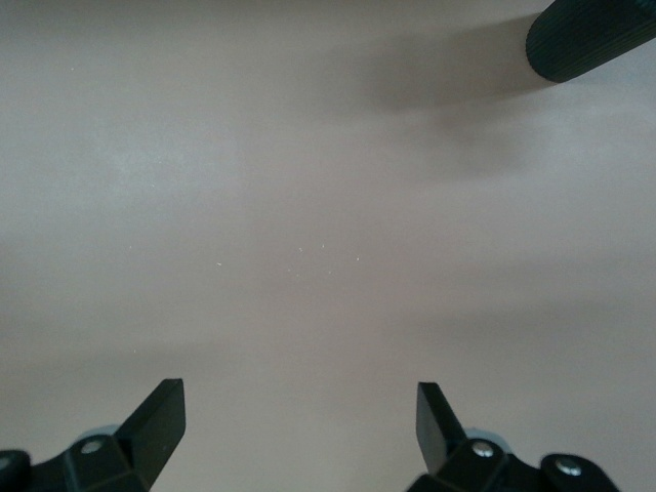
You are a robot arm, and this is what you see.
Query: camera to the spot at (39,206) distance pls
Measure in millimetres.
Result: 565 millimetres
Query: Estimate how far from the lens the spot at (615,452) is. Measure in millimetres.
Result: 597 millimetres
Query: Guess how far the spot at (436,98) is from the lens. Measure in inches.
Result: 20.9 inches
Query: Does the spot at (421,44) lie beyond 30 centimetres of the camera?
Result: yes
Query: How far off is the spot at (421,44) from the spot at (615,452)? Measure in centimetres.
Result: 66.3 centimetres
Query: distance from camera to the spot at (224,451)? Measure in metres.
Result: 0.613 metres
